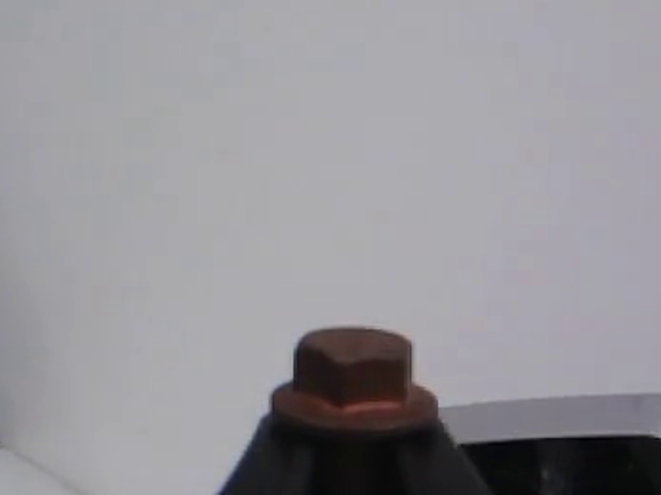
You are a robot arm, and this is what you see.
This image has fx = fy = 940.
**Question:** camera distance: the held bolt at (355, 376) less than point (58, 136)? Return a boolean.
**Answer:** true

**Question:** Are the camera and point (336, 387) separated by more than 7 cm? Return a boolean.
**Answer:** true

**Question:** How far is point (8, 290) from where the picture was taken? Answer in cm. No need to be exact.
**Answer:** 83 cm

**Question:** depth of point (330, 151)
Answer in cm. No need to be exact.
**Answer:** 72 cm

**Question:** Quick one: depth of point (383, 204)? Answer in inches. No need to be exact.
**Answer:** 28 in

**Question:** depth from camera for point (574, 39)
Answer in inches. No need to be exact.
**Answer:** 26 in

